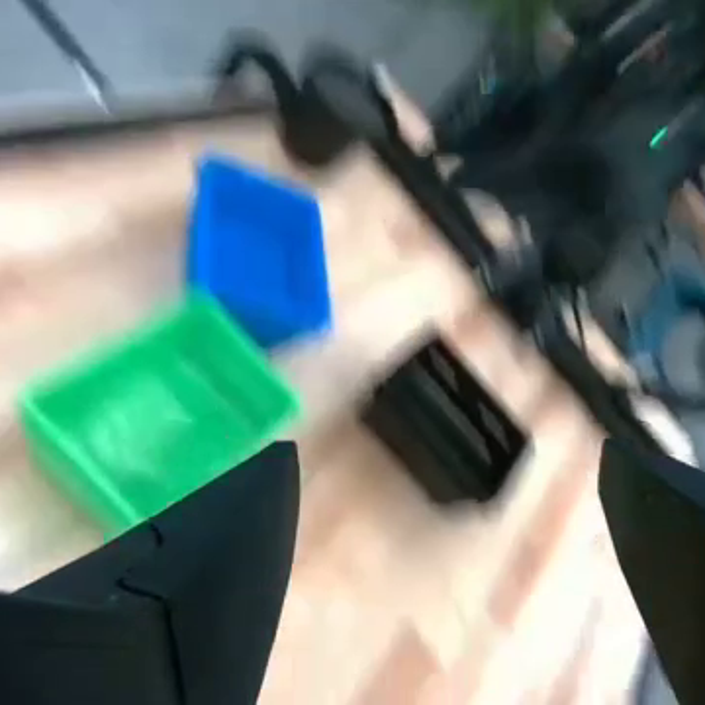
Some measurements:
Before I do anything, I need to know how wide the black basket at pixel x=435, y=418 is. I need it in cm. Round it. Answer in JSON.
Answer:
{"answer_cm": 14}
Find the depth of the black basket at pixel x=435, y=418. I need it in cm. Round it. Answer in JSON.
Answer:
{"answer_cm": 57}
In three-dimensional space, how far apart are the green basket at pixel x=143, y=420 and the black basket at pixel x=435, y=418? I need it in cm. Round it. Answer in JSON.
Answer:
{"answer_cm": 24}
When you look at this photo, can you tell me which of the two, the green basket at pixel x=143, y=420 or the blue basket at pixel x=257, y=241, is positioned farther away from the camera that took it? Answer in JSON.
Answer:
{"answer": "blue basket"}
